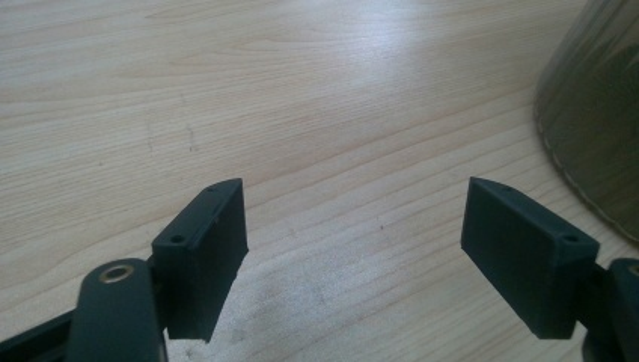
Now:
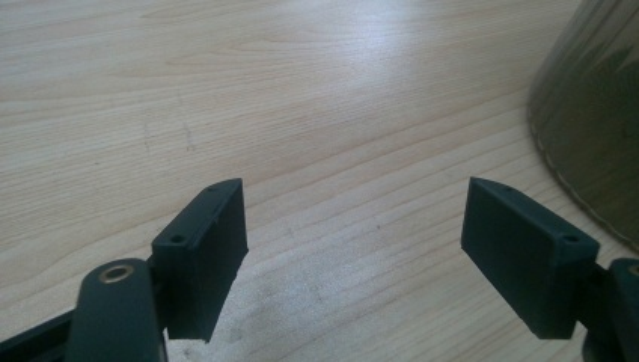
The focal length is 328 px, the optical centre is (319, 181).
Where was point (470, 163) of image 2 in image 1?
[475, 163]
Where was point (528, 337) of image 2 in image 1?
[534, 339]
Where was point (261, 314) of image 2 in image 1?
[263, 315]
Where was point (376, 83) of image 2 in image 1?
[379, 82]
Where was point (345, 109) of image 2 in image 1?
[349, 108]
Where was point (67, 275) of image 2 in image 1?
[71, 275]
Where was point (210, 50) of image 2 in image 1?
[213, 50]
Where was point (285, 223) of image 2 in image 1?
[288, 224]
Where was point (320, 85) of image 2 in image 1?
[323, 84]
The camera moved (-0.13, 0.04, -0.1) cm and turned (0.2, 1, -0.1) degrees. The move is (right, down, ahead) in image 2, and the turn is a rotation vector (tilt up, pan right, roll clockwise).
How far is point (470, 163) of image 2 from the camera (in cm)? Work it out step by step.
In image 1: (475, 163)
Lens distortion: small
With the camera's turn undone = (475, 163) rotated by (-0.2, -1, 0.1) degrees = (468, 165)
Parallax in x = 468 - 470 = -2 px, too small to triangulate
Depth ~ 17.2 cm
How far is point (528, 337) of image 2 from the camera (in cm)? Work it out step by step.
In image 1: (534, 339)
Lens distortion: small
With the camera's turn undone = (534, 339) rotated by (-0.2, -1, 0.1) degrees = (526, 339)
Parallax in x = 526 - 528 = -2 px, too small to triangulate
Depth ~ 12.8 cm
